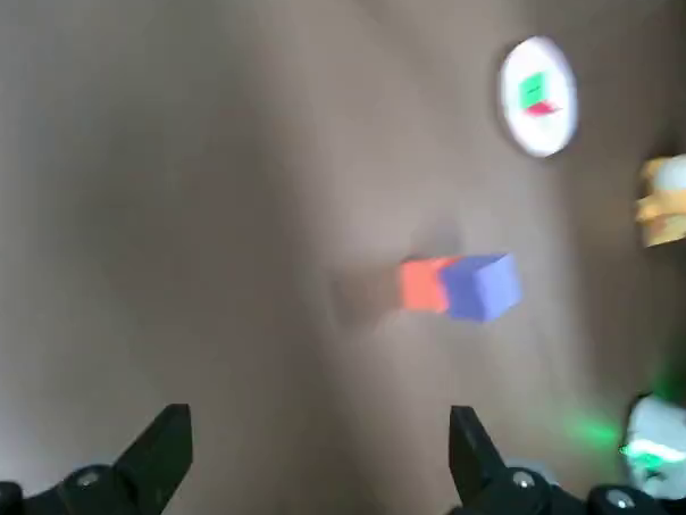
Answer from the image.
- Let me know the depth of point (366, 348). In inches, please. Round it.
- 21 inches
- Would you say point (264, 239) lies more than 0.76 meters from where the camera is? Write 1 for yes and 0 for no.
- 0
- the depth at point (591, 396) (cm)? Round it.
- 83 centimeters
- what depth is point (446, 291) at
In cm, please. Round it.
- 51 centimeters
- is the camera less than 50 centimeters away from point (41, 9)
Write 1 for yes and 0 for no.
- 1
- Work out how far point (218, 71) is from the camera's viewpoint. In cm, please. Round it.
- 45 centimeters
